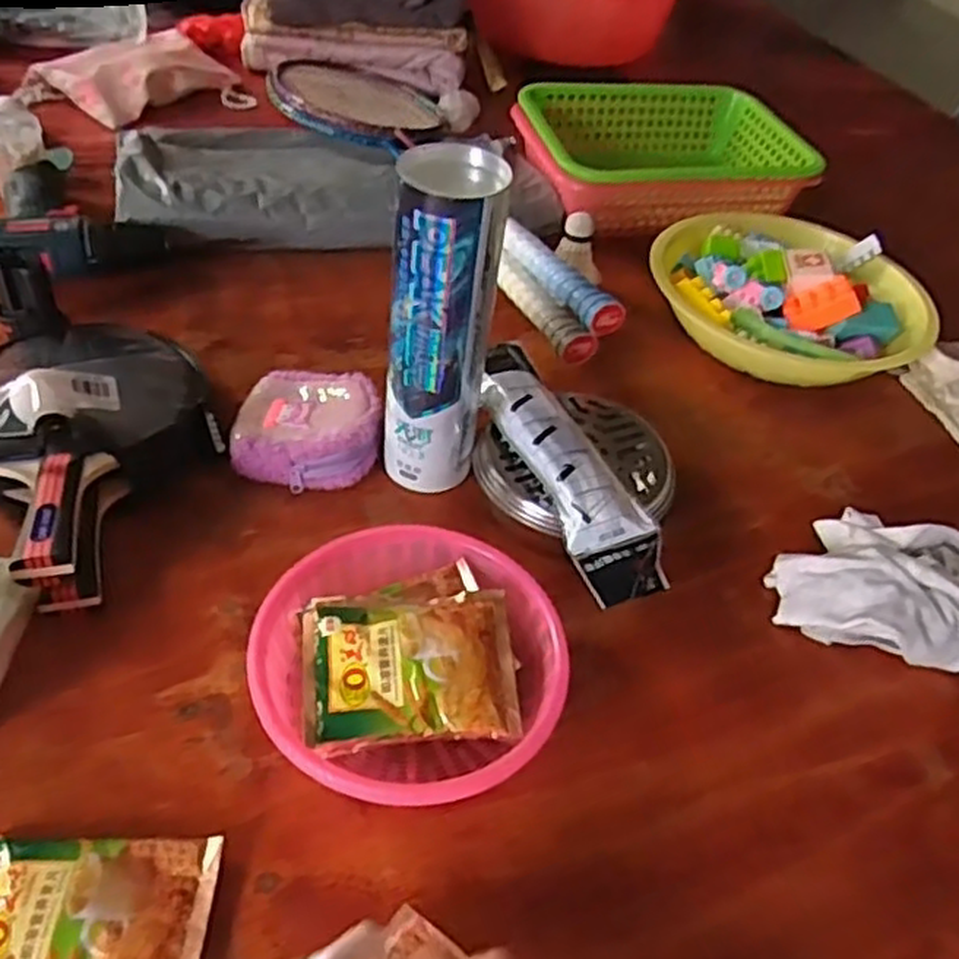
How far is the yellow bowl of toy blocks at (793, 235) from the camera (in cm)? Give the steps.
Edge pixels: (649, 262), (938, 339)
Actual size ≈ 27.6 cm
Size in the image = √((938 - 649)² + (339 - 262)²) = 299 px
Focal length ≈ 830 px
Distance = focal length × actual size / size in the image = 830 × 27.6 / 299 = 76.6 cm
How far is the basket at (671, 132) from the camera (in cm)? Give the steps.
Edge pixels: (535, 134), (798, 134)
Actual size ≈ 29.7 cm
Size in the image = 798 - 535 = 263 px
Distance = focal length × actual size / size in the image = 830 × 29.7 / 263 = 93.7 cm
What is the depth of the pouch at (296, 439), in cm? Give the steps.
Edge pixels: (230, 431), (381, 431)
Actual size ≈ 11.1 cm
Size in the image = 381 - 230 = 151 px
Distance = focal length × actual size / size in the image = 830 × 11.1 / 151 = 61.0 cm
